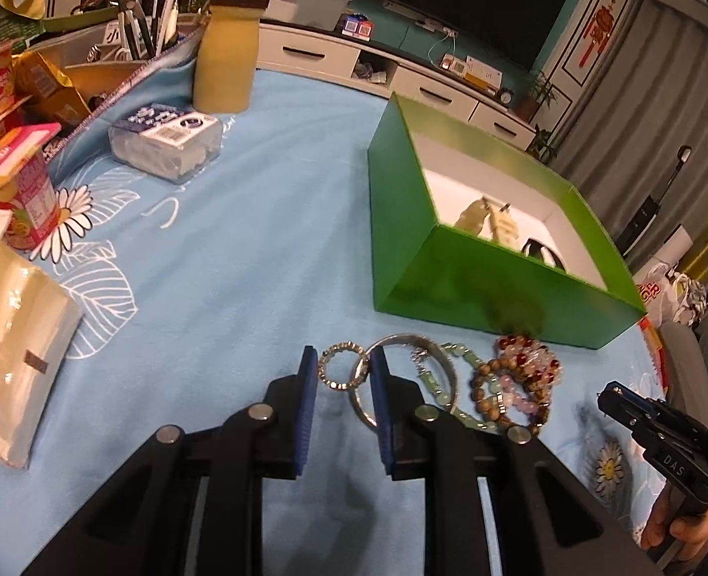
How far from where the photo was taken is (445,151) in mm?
296

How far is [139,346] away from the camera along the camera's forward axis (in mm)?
118

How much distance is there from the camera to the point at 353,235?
21.2 cm

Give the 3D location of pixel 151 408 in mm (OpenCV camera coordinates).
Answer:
(-88, 54, 105)

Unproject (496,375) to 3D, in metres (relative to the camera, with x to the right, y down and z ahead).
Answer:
(0.094, 0.058, 0.180)

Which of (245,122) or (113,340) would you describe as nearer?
(113,340)

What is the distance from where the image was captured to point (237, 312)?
14.8 centimetres

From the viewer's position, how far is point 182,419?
10.9 cm

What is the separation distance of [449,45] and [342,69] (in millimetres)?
826

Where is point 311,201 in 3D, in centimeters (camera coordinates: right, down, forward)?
(-3.1, -6.4, 21.8)

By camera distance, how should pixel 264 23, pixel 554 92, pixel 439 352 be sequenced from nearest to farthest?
pixel 439 352, pixel 264 23, pixel 554 92

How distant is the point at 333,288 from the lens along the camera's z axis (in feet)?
0.587

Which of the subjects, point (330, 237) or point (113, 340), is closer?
point (113, 340)

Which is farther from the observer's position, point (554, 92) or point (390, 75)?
point (554, 92)

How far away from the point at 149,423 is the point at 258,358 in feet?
0.205

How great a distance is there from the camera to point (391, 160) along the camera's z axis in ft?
0.675

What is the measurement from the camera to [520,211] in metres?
0.354

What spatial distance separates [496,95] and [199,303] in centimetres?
235.1

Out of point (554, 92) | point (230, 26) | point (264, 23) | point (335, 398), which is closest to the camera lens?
point (335, 398)

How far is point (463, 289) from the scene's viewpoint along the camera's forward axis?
6.36 inches

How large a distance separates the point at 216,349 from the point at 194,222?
0.281 feet

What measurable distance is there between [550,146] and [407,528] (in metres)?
2.977

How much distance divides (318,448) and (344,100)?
42.5 centimetres
